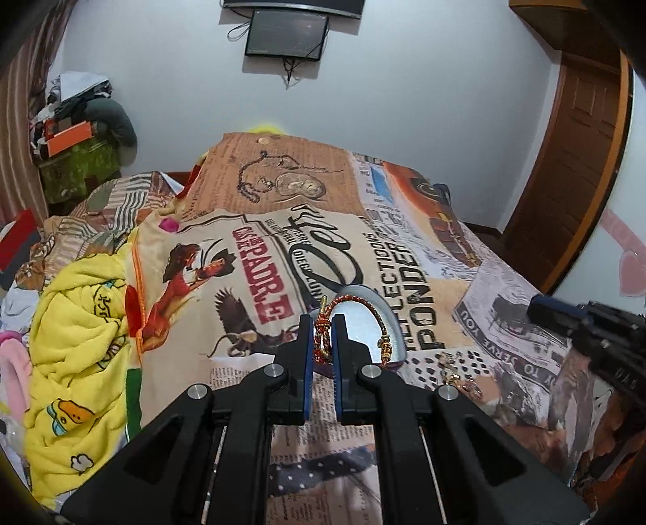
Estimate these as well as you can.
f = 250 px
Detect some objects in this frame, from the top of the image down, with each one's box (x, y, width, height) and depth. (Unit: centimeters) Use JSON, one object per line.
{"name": "patterned blanket", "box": [126, 133, 478, 391], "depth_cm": 28.9}
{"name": "pink cloth", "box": [159, 217, 21, 16], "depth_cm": 45.2}

